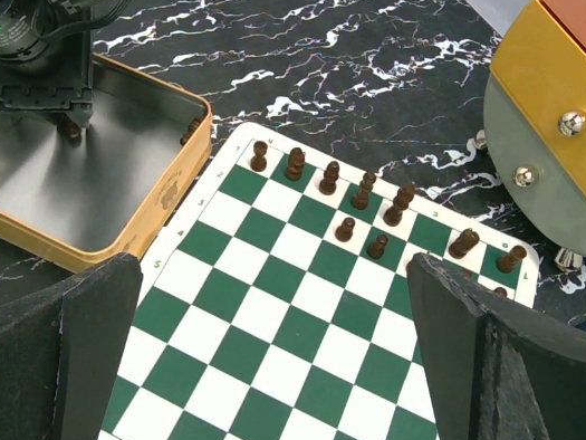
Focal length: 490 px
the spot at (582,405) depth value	6 cm
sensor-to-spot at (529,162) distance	45 cm
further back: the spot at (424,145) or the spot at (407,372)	the spot at (424,145)
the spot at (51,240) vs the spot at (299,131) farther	the spot at (299,131)
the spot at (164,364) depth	38 cm
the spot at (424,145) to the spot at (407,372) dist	25 cm
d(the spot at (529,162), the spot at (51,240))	42 cm
